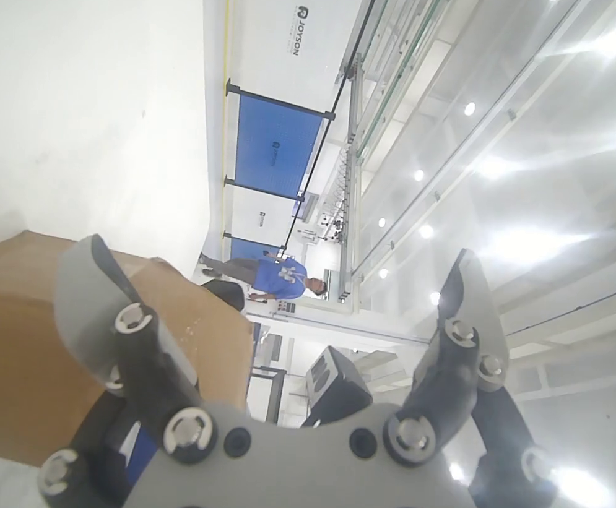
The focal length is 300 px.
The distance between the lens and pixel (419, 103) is 569 centimetres.
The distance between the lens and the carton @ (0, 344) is 11 centimetres.
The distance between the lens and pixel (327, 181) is 646 centimetres.
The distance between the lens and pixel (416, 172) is 588 centimetres.
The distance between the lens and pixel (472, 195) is 492 centimetres.
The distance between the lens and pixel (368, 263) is 684 centimetres.
